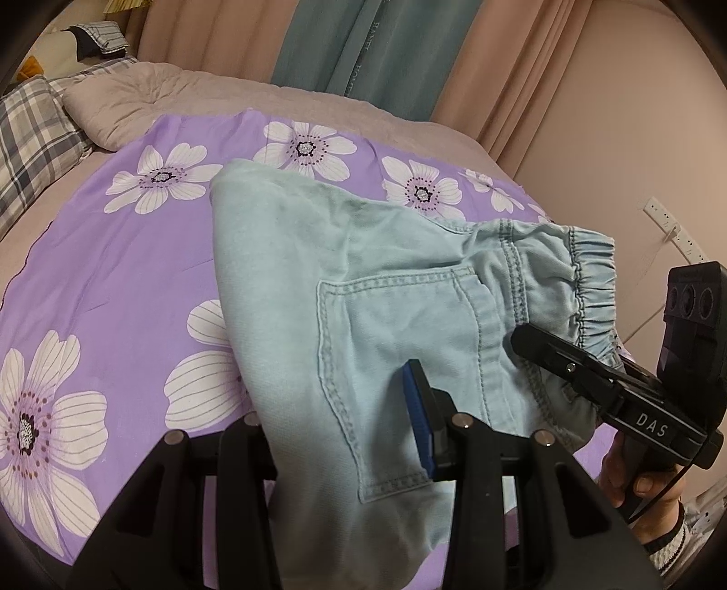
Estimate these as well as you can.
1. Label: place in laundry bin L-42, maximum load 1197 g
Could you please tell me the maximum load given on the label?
The maximum load on the label is 1197 g.
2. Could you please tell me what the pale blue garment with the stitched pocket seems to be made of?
It seems to be made of denim.
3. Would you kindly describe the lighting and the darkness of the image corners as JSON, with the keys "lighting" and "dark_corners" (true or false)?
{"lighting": "soft indoor light", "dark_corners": true}
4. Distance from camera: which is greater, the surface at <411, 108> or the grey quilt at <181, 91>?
The surface at <411, 108>
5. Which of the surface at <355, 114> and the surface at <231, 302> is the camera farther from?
The surface at <355, 114>
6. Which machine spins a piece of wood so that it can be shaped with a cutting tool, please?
A lathe
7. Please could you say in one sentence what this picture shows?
Black grippers are holding up a pale blue denim garment over a bed with a purple floral cover, with a person's hand holding the device at the right and curtains in the background.
